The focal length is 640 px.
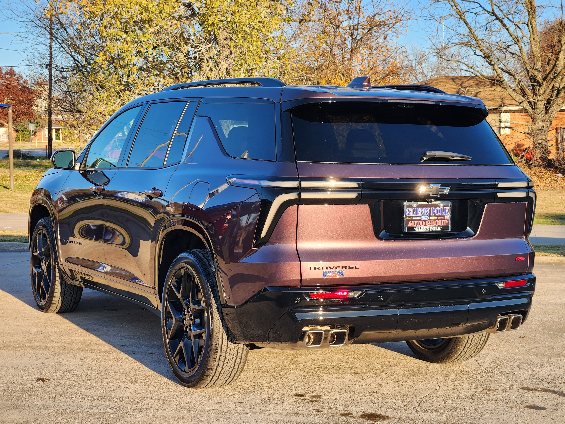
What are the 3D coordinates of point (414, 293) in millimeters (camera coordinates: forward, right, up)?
(3602, 744, -459)

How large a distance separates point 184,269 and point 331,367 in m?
1.42

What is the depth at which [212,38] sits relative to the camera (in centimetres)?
1978

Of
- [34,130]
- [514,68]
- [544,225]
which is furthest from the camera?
[34,130]

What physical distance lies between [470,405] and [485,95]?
35.8m

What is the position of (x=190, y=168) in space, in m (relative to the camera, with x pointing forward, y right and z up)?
(4.21, -0.61, 0.28)

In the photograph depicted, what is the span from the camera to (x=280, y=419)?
3.67 meters

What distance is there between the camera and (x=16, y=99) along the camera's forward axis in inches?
2298

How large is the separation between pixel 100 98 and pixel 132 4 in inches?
119

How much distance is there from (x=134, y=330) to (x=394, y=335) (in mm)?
2851

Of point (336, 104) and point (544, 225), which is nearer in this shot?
point (336, 104)

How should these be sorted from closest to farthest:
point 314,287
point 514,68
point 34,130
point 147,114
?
1. point 314,287
2. point 147,114
3. point 514,68
4. point 34,130

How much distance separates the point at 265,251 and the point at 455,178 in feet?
3.97

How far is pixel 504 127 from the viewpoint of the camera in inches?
938

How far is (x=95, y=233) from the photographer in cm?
542

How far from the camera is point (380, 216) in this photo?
359cm

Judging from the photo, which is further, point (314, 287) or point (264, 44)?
point (264, 44)

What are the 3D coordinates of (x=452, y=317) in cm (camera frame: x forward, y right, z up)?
(371, 99, -61)

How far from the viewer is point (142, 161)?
16.1 feet

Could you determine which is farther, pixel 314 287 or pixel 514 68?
pixel 514 68

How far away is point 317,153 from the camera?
11.8ft

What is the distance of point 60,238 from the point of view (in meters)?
6.05

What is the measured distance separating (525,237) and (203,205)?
2.01 meters
